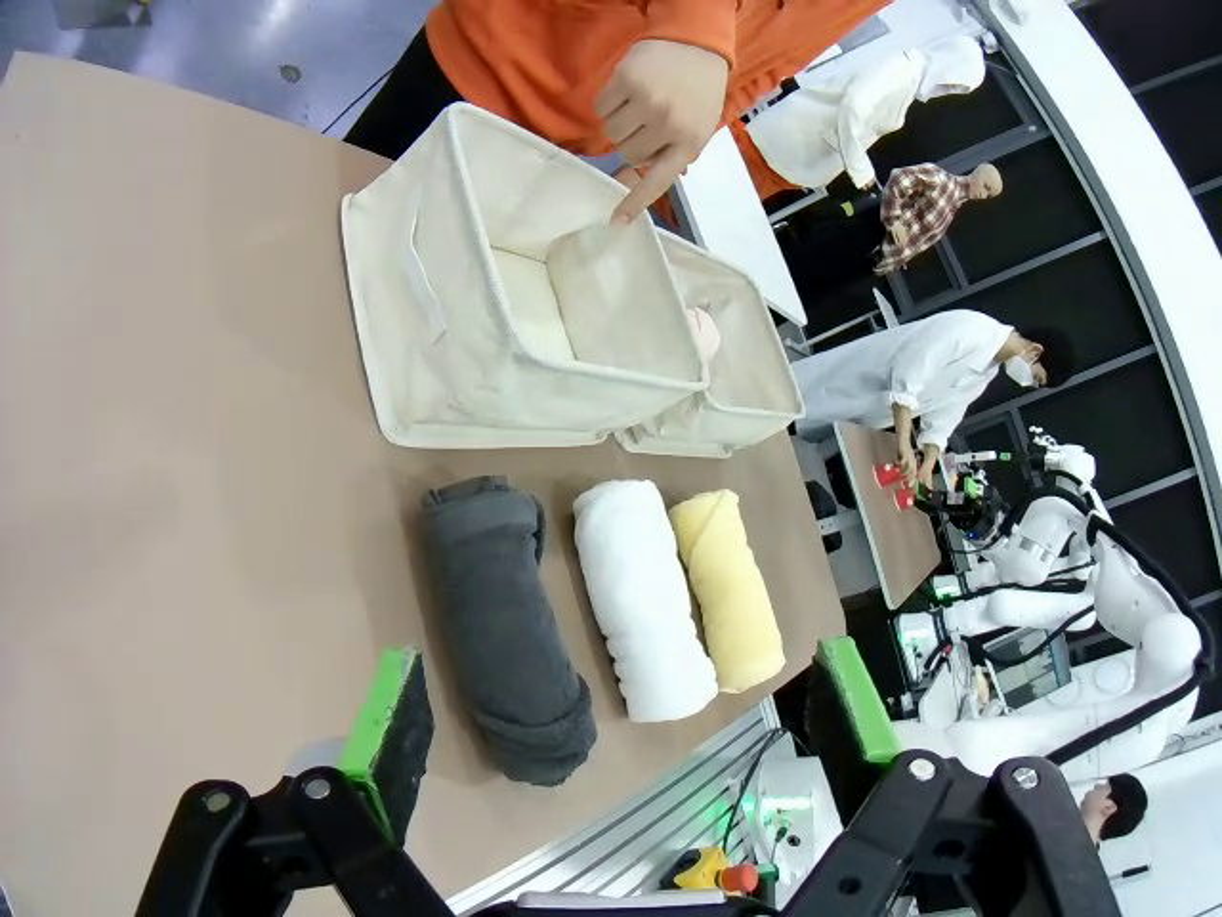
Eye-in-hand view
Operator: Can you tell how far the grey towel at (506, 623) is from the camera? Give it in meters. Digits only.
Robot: 0.427
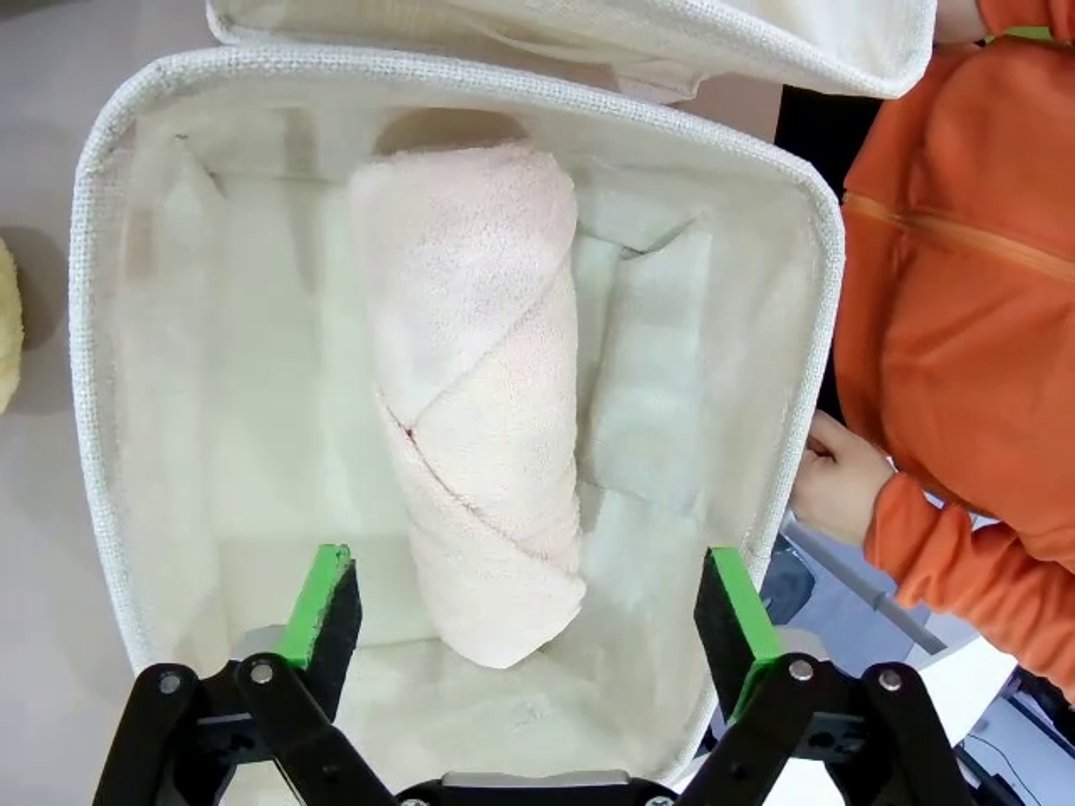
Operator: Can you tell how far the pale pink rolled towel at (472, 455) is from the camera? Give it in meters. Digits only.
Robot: 0.207
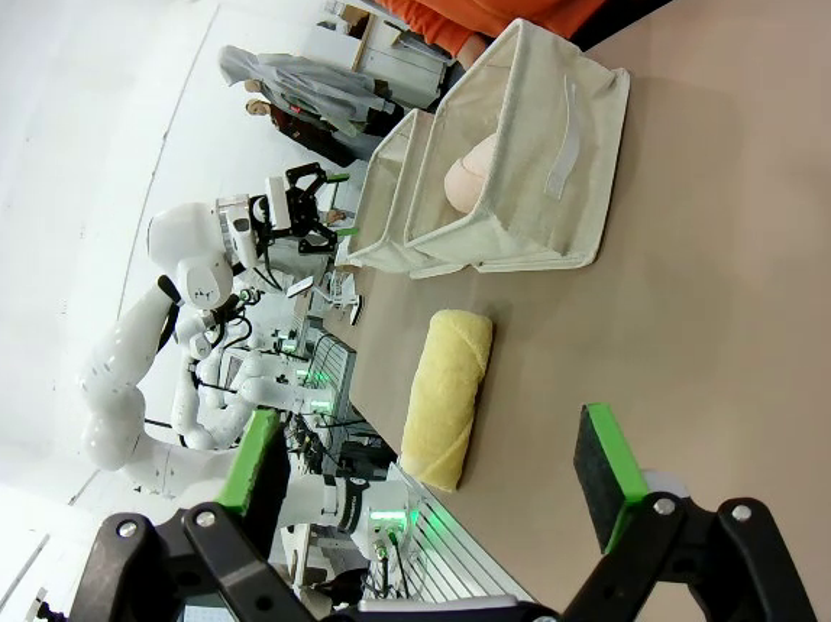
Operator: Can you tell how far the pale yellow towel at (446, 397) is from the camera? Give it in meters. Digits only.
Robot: 0.606
